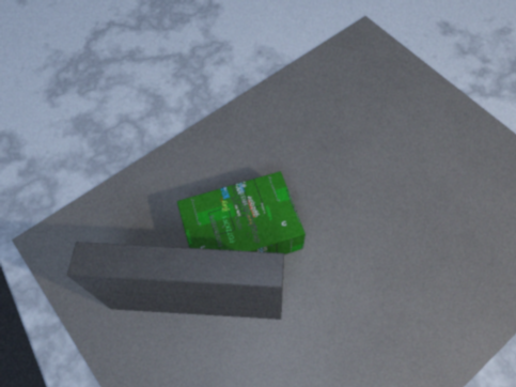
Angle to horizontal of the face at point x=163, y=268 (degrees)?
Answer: 0°
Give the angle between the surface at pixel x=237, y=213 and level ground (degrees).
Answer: 0°
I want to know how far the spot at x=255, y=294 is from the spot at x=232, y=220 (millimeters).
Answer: 81 mm
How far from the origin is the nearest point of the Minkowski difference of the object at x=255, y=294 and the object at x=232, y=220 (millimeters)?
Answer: 4 mm
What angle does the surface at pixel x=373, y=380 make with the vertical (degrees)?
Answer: 90°
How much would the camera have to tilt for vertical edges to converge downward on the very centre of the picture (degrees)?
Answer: 28°
